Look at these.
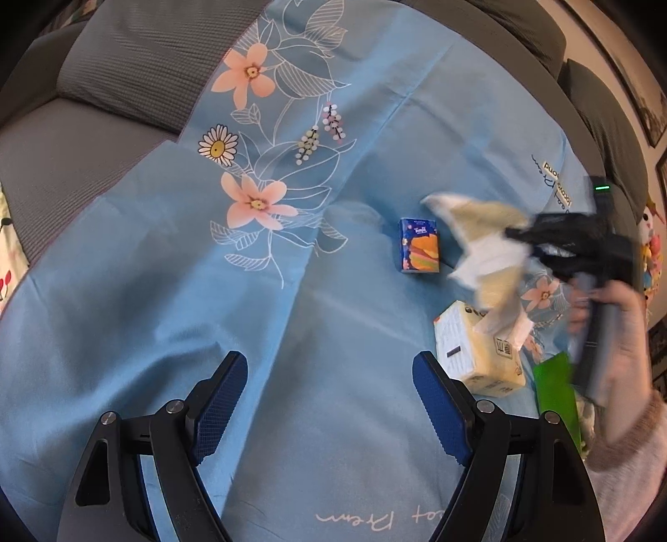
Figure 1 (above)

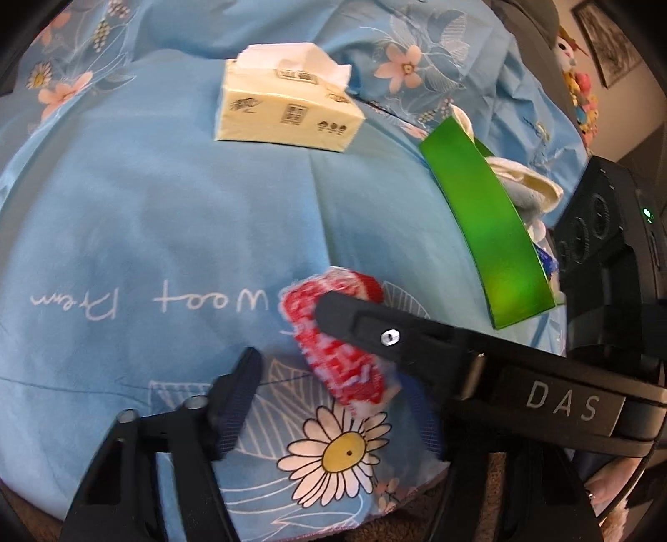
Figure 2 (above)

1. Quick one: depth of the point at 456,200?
That's 26.7 centimeters.
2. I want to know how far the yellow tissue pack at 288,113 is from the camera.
About 16.4 centimeters.
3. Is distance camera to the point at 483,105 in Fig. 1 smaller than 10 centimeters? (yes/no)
No.
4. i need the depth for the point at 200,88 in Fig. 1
Estimated at 22.2 centimeters.
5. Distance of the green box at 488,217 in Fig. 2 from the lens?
Its depth is about 23.1 centimeters.
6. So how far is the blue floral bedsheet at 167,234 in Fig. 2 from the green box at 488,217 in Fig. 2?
Around 28.6 centimeters.
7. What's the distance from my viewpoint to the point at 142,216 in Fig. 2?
Around 12.0 centimeters.
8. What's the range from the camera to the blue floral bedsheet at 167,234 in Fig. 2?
12.4 centimeters, roughly.
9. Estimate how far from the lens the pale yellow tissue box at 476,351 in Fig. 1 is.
It's 21.7 centimeters away.
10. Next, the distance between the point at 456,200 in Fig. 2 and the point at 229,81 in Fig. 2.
Roughly 26.3 centimeters.
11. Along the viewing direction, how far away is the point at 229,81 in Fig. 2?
Roughly 13.3 centimeters from the viewpoint.
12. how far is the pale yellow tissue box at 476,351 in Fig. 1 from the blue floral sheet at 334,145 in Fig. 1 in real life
It comes to 29.8 centimeters.
